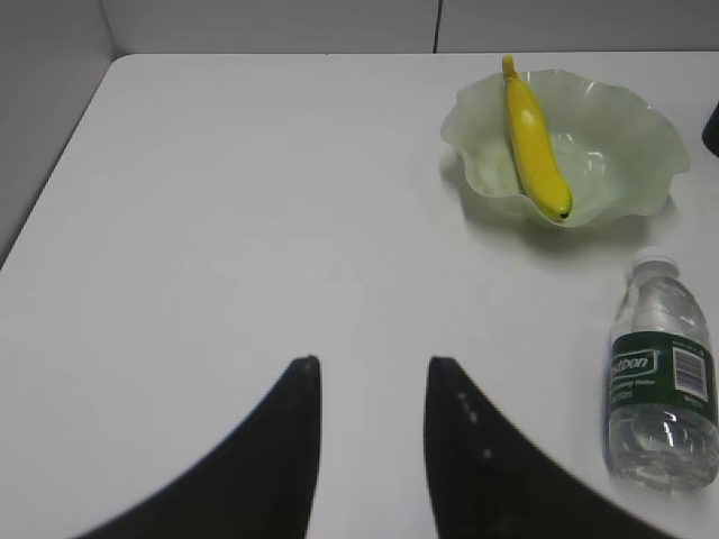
How far do you have to raise or lower the gripper, in its own frame, to point straight at the bottle seen at (663, 435)? Give it in centimetres.
Answer:
13.3 cm down
Is the bottle seen at (663, 435) left or right of the gripper, and by how much? Give it in centimetres.
Answer:
16.6 cm to the right
